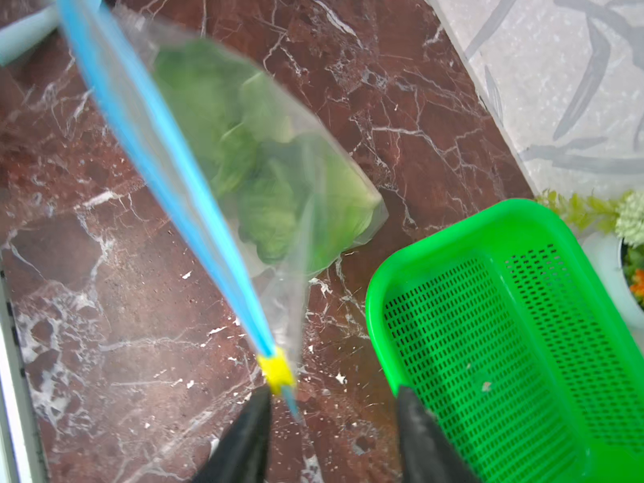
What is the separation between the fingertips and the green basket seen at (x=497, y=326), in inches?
About 14.5 inches.
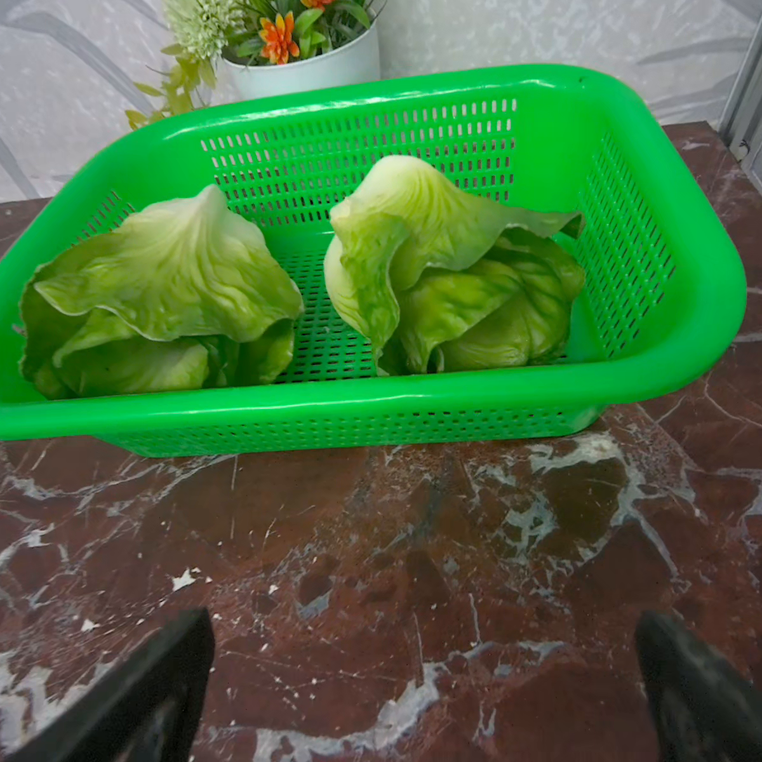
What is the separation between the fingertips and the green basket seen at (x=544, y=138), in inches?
About 12.8 inches.
